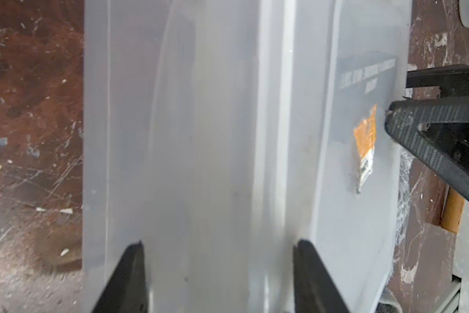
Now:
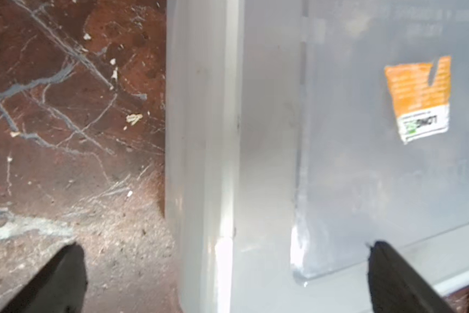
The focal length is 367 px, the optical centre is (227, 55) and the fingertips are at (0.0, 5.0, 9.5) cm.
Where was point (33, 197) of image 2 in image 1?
out of view
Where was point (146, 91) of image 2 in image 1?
[6, 134]
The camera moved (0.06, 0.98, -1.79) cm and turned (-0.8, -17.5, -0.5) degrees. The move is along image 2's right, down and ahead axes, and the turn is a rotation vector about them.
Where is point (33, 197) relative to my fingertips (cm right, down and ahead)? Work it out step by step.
In image 1: out of view, so can't triangulate
Depth by eye ~ 16.2 cm
Right of the camera ~ -8.6 cm
Down from the camera ~ 5.8 cm
Offset = (right, down, depth) - fingertips = (-8.6, 5.8, 16.2) - (0.0, 5.0, 9.5) = (-8.6, 0.8, 6.7) cm
Between the fingers? no
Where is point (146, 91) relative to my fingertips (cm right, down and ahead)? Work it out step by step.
In image 1: (6, 134)
Lens distortion: small
Without the rotation = (6, 134) rotated by (0.8, 17.5, 0.5) degrees = (138, 118)
Shift in y = 118 - 91 = 27 px
Pixels from centre = 118 - 55 = 63 px
Depth = (focal length * move down - pixels from centre * move ahead) / shift = (367 * 0.98 - 63 * (-1.79)) / 27 = (359.66 - (-112.77)) / 27 = 472.43 / 27 = 17.5 cm
Right of the camera = (x - centre x) * depth / focal length = (146 - 227) * 17.5 / 367 = -3.9 cm
Down from the camera = (y - centre y) * depth / focal length = (91 - 55) * 17.5 / 367 = 1.7 cm
Offset = (right, down, depth) - fingertips = (-3.9, 1.7, 17.5) - (0.0, 5.0, 9.5) = (-3.9, -3.3, 8.0) cm
Between the fingers? no
